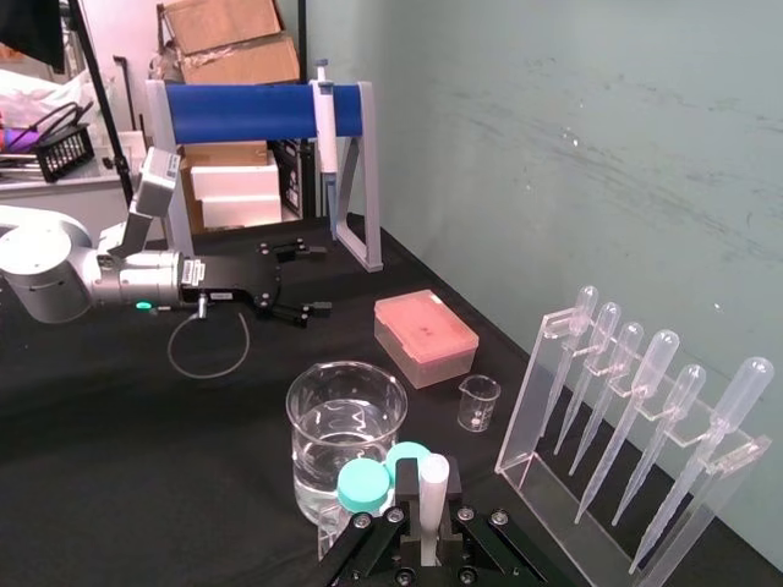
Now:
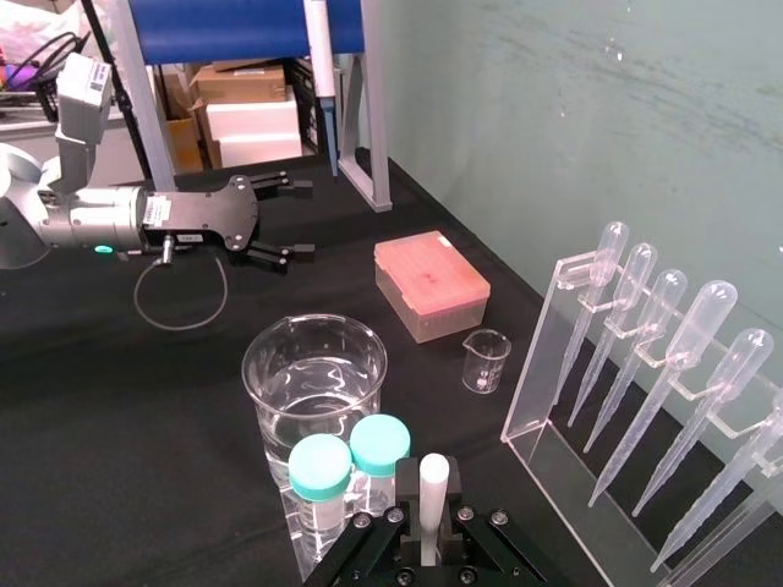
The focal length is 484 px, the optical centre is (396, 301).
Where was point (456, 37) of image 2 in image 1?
[432, 117]
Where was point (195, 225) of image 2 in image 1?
[226, 285]
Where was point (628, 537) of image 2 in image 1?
[608, 549]
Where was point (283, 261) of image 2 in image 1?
[304, 316]
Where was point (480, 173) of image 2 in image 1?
[454, 235]
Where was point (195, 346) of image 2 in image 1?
[215, 393]
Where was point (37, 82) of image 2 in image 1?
[38, 146]
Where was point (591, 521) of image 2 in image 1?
[577, 537]
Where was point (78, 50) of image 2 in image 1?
[78, 118]
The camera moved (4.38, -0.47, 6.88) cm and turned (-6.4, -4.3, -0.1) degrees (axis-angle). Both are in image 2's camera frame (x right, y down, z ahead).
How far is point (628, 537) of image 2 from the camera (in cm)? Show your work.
Same point in image 1: (608, 549)
Lens distortion: small
Without the rotation = (608, 549) rotated by (6.4, 4.3, 0.1) degrees = (641, 492)
Parallax in y = 492 − 537 = -45 px
Pixels from centre = 492 − 301 = 191 px
Depth = (focal length × move down − pixels from centre × move ahead) ÷ parallax = (484 × (-0.47) − 191 × 6.88) ÷ (-45) = (-227.48 − 1314.08) ÷ (-45) = -1541.56 ÷ (-45) = 34.3 cm
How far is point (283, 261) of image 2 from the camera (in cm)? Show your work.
Same point in image 1: (304, 316)
Lens distortion: small
Without the rotation = (304, 316) rotated by (6.4, 4.3, 0.1) degrees = (341, 262)
Parallax in x = 341 − 283 = 58 px
Pixels from centre = 341 − 396 = -55 px
Depth = (focal length × move right − pixels from centre × move ahead) ÷ parallax = (484 × 4.38 − (-55) × 6.88) ÷ 58 = (2119.92 − (-378.4)) ÷ 58 = 2498.32 ÷ 58 = 43.1 cm
